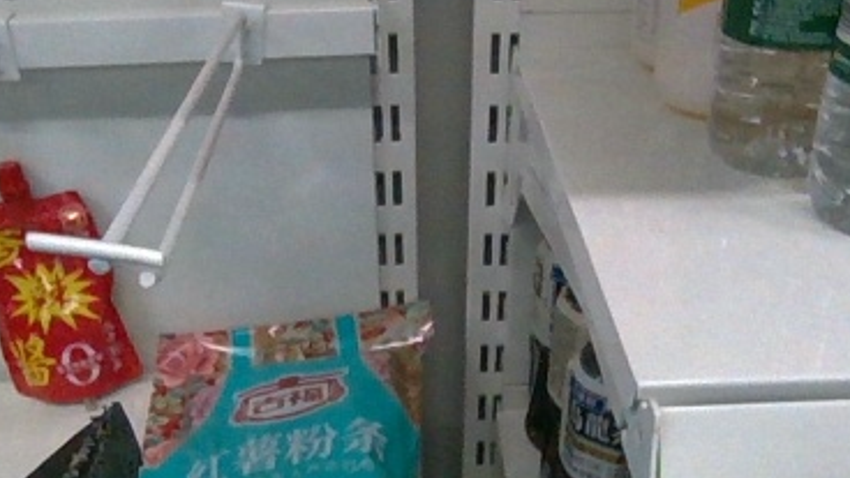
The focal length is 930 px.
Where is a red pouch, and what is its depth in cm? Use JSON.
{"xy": [65, 338], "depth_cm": 64.9}
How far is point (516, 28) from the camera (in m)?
0.60
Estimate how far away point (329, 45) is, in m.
0.56
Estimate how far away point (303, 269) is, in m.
0.67
